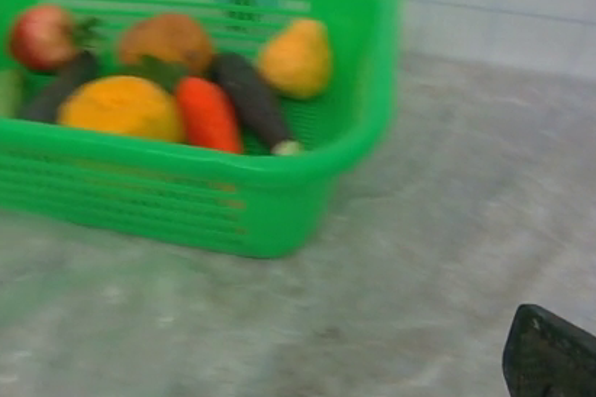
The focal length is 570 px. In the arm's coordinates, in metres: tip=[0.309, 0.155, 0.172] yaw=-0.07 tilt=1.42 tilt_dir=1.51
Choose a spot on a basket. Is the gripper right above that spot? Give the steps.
Basket: pixel (96, 181)
Where the gripper would land: below the image
Offset right in the image ≈ -0.074 m
Offset up in the image ≈ 0.173 m
Image right, in the arm's axes = (cos(yaw), sin(yaw)) = (cos(-0.07), sin(-0.07)) = (0.998, -0.070)
Image up, in the arm's axes = (-sin(yaw), cos(yaw)) = (0.070, 0.998)
Move = offset right * image right + offset up * image up = -0.074 * (0.998, -0.070) + 0.173 * (0.070, 0.998) = (-0.062, 0.178) m
New position = tip + move = (0.309, 0.155) + (-0.062, 0.178) = (0.247, 0.333) m
Distance to move = sqrt((-0.062)^2 + 0.178^2) = 0.188 m
Lined up (within 0.02 m)? 0.188 >= 0.02, so no
